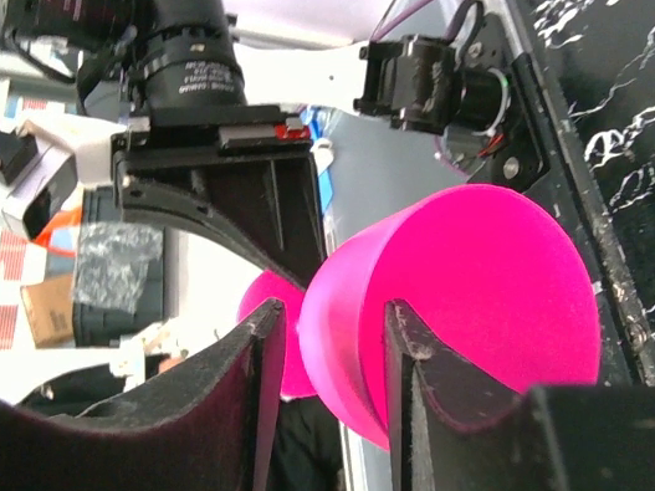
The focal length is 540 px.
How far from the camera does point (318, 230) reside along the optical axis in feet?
0.97

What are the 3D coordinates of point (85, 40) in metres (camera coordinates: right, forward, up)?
(-0.121, 0.275, 0.103)

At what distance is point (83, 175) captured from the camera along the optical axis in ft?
0.89

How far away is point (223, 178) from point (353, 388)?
16.4 centimetres

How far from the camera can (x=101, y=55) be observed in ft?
0.95

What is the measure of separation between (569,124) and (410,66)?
145 mm

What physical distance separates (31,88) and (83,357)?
1.59 m

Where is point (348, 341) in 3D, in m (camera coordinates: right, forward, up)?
(0.006, 0.149, -0.026)

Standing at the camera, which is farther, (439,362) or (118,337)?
(118,337)

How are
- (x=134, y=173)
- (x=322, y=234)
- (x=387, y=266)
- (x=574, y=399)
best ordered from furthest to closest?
(x=322, y=234) → (x=134, y=173) → (x=387, y=266) → (x=574, y=399)

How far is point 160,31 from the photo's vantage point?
0.29m

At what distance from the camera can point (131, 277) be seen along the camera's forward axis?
225.4 cm

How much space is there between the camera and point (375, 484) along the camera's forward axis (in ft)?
2.52

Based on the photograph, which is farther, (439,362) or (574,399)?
(439,362)

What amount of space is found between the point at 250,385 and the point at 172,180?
190mm

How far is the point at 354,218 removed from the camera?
34.40 inches

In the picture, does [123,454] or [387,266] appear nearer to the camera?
[123,454]

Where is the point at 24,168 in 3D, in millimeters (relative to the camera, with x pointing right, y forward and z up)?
(-138, 254, 35)

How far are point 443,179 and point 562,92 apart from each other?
195 mm

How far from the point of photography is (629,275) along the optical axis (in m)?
0.39

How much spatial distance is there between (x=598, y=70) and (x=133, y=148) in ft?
1.19

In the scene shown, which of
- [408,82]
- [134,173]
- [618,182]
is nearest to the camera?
[134,173]

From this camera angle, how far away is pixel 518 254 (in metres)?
0.16
